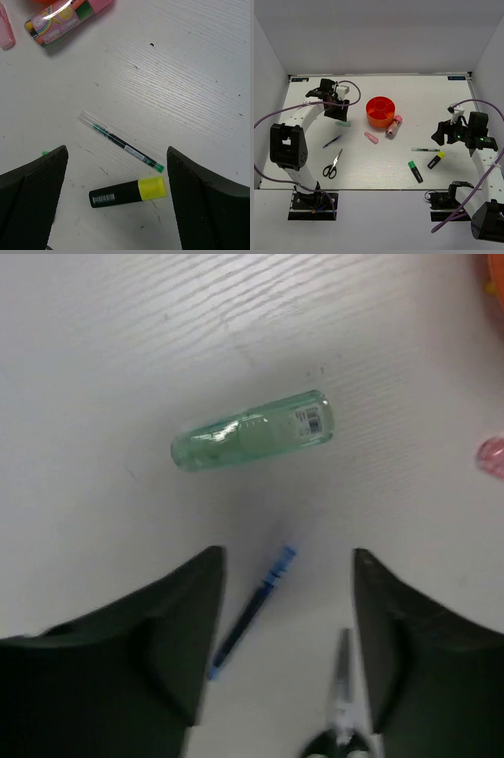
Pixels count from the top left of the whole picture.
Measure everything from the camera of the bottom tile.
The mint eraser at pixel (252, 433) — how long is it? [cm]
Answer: 8.9 cm.
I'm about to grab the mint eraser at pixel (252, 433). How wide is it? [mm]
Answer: 25 mm.
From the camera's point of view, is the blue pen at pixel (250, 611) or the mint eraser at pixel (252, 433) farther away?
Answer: The blue pen.
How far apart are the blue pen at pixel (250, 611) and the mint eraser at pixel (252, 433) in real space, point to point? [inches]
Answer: 4.5 in.
